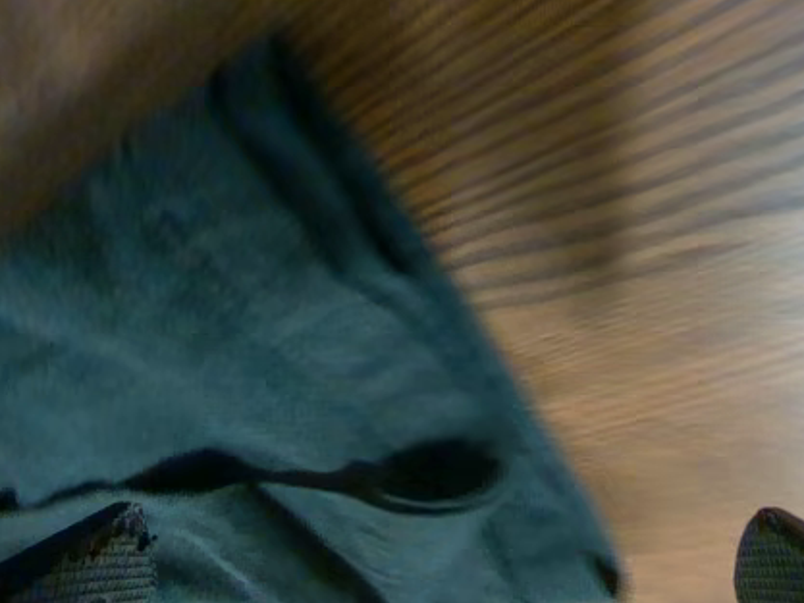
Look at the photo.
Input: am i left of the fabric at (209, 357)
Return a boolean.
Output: False
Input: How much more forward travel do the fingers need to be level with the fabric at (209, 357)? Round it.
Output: About 7cm.
